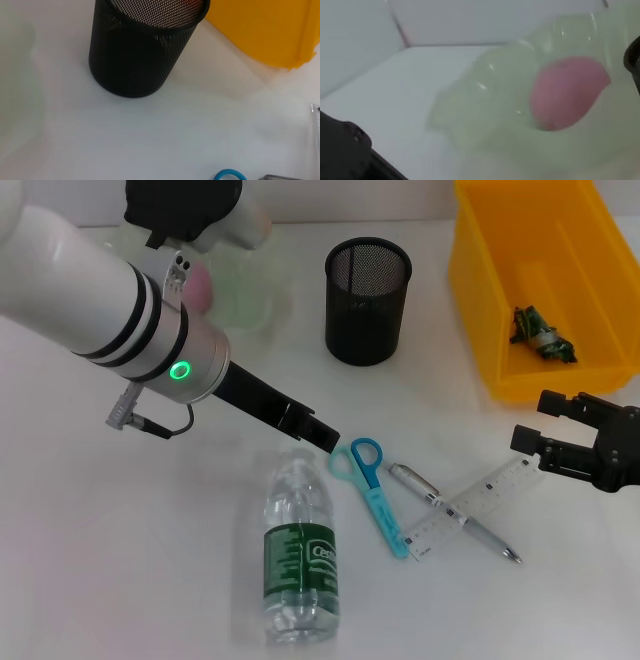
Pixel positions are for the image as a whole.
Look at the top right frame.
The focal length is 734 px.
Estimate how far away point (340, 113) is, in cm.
86.2
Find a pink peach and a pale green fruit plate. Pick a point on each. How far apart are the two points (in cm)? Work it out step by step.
Pink peach: at (567, 90), depth ≈ 55.0 cm
Pale green fruit plate: at (495, 111), depth ≈ 59.8 cm
Offset in the image plane ≈ 5.8 cm
Depth offset = 59.8 - 55.0 = 4.8 cm
Straight-line distance = √(offset in the image plane² + depth offset²) = √(5.8² + 4.8²) = 7.5 cm
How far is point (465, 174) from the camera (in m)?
0.575
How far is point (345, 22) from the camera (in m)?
0.975
